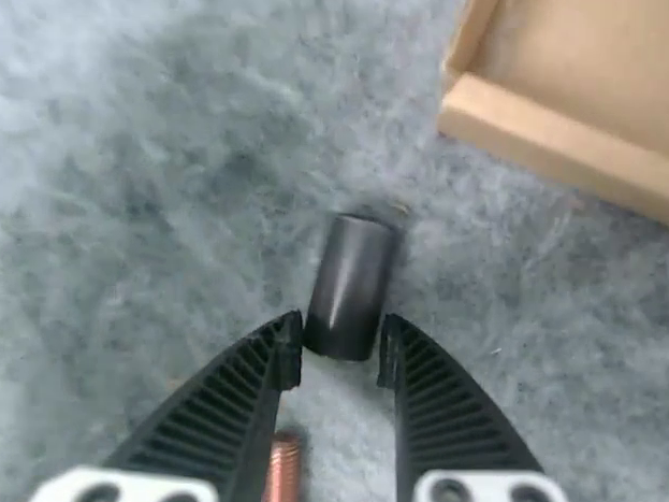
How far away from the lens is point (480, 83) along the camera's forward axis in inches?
3.18

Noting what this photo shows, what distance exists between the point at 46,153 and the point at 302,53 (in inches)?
3.06

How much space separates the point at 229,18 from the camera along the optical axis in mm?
130

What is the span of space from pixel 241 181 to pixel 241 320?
0.123ft

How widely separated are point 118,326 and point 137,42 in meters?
0.078

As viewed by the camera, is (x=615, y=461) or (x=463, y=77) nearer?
(x=463, y=77)

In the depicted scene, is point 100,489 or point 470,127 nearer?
point 100,489

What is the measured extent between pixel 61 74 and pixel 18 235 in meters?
0.047

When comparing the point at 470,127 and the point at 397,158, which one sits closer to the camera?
the point at 470,127

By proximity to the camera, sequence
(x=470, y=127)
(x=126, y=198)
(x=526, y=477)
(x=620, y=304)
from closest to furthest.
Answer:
(x=526, y=477) < (x=470, y=127) < (x=620, y=304) < (x=126, y=198)

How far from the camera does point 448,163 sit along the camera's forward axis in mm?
122

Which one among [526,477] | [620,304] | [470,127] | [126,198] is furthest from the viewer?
[126,198]

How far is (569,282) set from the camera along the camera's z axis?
0.386ft

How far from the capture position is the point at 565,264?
4.63 inches

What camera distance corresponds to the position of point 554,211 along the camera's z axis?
4.63 inches

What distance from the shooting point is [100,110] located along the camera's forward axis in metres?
0.137

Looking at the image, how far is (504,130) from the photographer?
0.276 ft

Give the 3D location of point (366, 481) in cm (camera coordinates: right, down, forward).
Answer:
(0.9, 6.1, 12.8)

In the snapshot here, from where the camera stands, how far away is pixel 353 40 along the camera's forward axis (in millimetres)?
125

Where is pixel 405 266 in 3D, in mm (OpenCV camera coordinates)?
(18, 4, 124)

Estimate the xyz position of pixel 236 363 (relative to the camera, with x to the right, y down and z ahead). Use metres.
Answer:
(-0.022, 0.025, 0.109)

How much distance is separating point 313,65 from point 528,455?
4.02 inches

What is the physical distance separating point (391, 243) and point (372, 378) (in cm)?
3.7
